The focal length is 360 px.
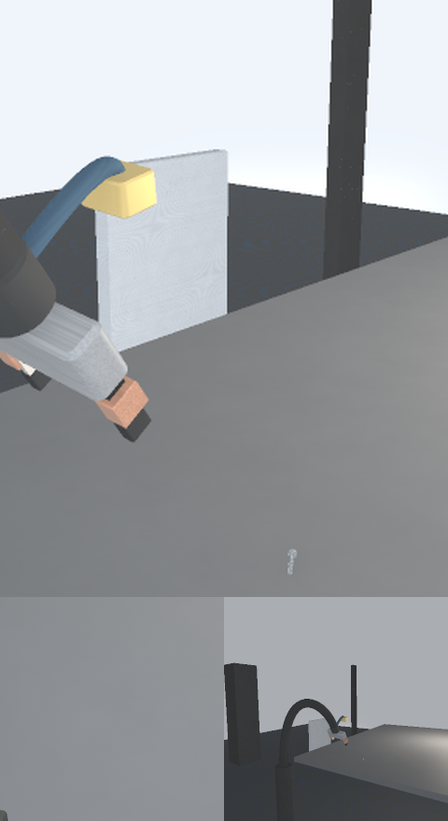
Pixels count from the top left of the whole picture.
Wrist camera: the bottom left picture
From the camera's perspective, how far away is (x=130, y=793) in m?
0.219

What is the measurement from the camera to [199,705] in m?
0.222

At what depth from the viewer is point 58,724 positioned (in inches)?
9.25

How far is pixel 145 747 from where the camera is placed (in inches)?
8.77

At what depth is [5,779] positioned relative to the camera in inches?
9.19

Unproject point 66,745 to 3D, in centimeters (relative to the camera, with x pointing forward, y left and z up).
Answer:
(23.1, 2.9, -2.3)

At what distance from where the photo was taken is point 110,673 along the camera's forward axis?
236mm

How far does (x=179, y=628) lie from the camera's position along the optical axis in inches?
9.22

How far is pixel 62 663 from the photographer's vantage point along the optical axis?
24.3 centimetres

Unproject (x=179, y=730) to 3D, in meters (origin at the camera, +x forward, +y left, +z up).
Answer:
(0.221, -0.042, -0.014)

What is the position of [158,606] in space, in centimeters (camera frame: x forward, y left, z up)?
(24.0, -3.1, 6.9)

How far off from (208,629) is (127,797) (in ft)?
0.392

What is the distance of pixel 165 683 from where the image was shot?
22.9 centimetres
